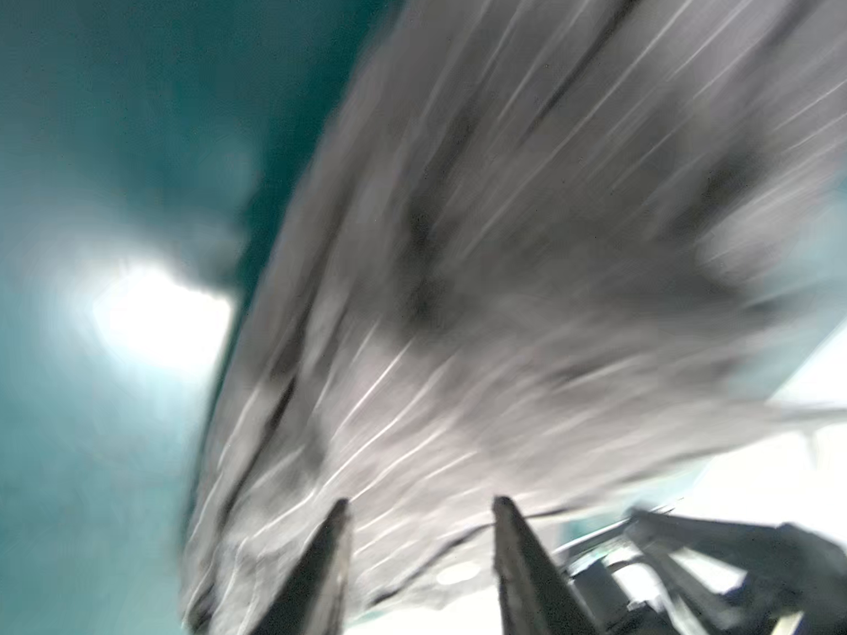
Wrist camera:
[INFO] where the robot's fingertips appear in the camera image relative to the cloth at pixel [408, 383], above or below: below
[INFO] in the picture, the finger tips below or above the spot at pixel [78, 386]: below
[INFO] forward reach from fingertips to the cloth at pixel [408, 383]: 0.050 metres
